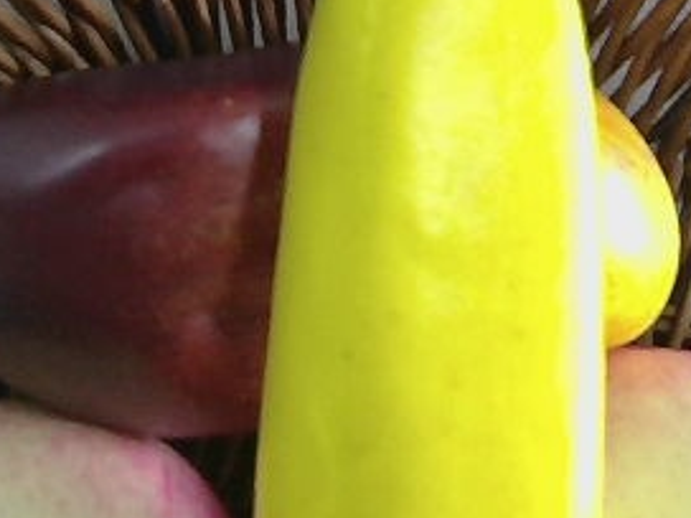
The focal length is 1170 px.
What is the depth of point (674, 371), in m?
0.18
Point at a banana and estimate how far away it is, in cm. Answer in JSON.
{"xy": [433, 410], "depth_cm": 12.5}
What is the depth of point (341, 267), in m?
0.13
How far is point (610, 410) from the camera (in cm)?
17.3
